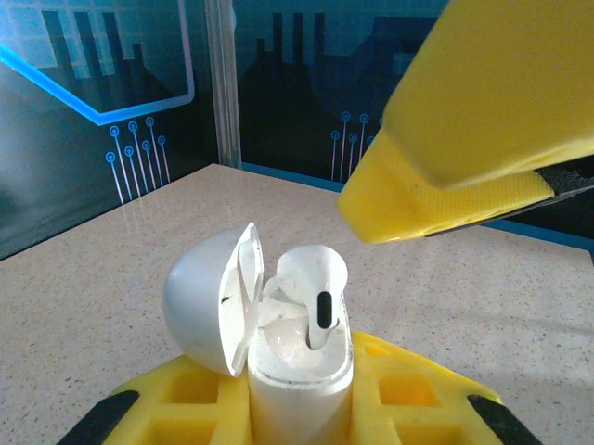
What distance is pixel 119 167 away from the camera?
0.614 metres

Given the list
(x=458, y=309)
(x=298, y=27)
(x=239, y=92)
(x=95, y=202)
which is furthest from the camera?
(x=239, y=92)

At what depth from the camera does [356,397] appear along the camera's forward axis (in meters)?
0.061

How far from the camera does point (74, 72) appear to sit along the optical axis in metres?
0.516

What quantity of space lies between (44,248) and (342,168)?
523mm

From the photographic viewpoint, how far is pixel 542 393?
12.52 inches

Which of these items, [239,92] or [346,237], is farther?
[239,92]

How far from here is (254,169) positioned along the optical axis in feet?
2.716

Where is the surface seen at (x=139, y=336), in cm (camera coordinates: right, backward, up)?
(-16.2, -37.1, -11.9)

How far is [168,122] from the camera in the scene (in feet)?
2.243

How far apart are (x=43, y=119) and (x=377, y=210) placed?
56.1cm

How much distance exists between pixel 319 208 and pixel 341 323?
1.819ft

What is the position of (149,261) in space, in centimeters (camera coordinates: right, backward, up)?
(-19.8, -48.6, -5.4)

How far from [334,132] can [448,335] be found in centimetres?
44.9

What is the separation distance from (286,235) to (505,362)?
0.319 m

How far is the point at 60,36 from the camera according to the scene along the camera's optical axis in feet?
1.605

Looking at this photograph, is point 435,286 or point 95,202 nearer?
point 435,286

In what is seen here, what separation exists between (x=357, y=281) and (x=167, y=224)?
314mm

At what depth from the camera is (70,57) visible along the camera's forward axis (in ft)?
1.657

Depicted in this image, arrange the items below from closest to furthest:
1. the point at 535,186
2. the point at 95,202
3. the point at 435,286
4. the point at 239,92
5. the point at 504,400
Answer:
1. the point at 535,186
2. the point at 504,400
3. the point at 435,286
4. the point at 95,202
5. the point at 239,92

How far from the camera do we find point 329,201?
0.650 m

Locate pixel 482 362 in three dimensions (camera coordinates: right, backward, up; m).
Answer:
(0.180, -0.347, -0.136)

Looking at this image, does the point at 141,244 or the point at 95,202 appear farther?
the point at 95,202
